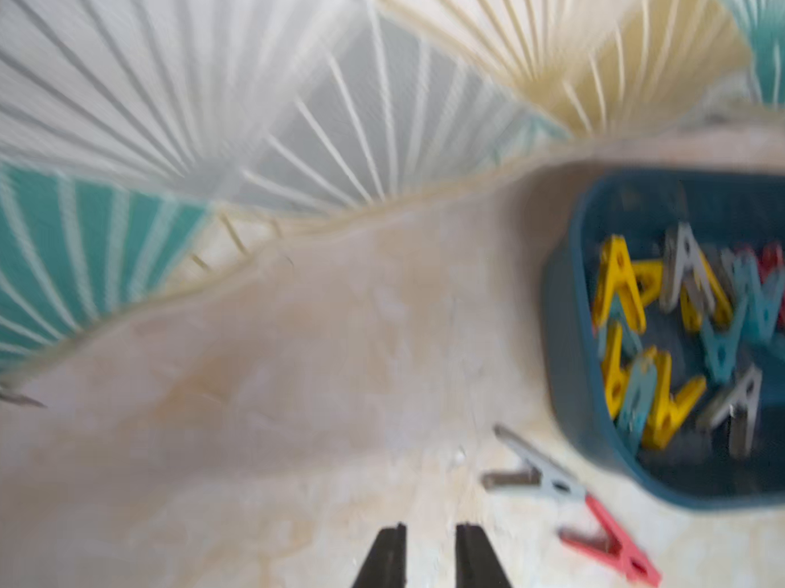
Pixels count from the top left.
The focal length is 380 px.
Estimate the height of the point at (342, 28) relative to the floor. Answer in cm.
Its height is 13.1 cm.
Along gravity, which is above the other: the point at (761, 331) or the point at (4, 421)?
It's the point at (761, 331).
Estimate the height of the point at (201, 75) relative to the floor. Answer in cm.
Its height is 12.8 cm.
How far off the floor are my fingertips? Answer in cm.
The drop is 11.9 cm.
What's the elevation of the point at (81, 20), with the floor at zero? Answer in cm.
Its height is 13.5 cm.
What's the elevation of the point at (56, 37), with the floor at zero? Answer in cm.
It's 13.4 cm up.
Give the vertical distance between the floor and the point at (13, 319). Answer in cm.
Its height is 9.5 cm.
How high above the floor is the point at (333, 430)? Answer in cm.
Its height is 0.0 cm.
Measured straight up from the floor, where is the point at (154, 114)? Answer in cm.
Its height is 12.3 cm.
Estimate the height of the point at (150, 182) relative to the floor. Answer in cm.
Its height is 11.3 cm.
